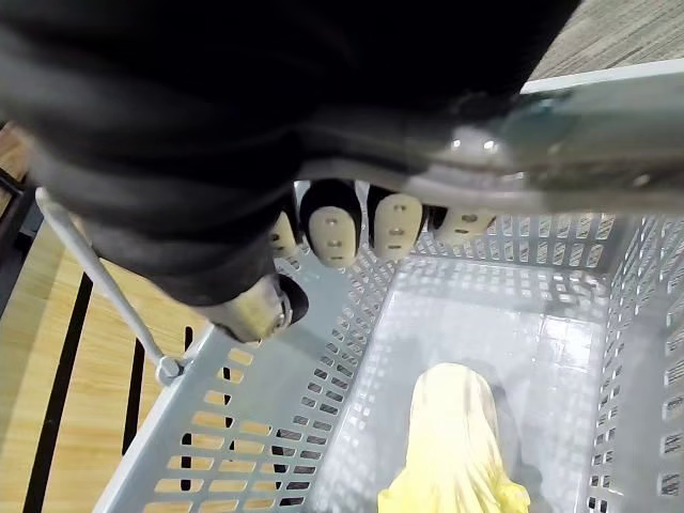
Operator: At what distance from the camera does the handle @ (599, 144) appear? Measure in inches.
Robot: Depth: 2.0 in.
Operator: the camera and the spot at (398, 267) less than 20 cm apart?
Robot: no
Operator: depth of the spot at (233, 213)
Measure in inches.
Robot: 2.4 in.
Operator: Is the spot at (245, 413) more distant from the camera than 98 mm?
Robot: yes
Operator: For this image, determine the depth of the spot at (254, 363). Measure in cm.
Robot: It's 21.8 cm away.
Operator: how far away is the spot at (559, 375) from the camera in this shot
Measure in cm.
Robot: Around 25.4 cm.
